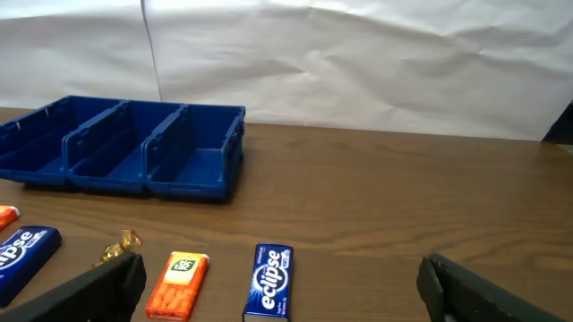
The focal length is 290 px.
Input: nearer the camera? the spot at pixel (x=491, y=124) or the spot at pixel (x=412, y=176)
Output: spot at pixel (x=412, y=176)
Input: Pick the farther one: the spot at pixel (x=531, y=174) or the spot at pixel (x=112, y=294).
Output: spot at pixel (x=531, y=174)
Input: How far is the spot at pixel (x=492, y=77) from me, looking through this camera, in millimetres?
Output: 549
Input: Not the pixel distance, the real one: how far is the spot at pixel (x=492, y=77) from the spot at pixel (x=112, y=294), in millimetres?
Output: 674
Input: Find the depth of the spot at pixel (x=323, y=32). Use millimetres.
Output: 518
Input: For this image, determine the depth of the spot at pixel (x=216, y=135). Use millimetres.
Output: 499
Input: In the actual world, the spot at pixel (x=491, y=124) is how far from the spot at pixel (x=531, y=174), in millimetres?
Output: 144
